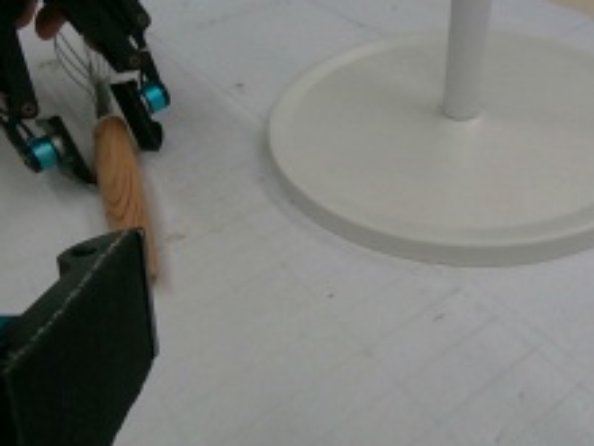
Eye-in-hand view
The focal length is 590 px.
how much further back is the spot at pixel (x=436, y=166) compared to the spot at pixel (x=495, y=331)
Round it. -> ~6cm
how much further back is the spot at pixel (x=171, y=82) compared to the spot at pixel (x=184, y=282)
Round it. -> ~15cm
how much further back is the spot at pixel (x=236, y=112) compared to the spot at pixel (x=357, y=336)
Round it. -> ~14cm
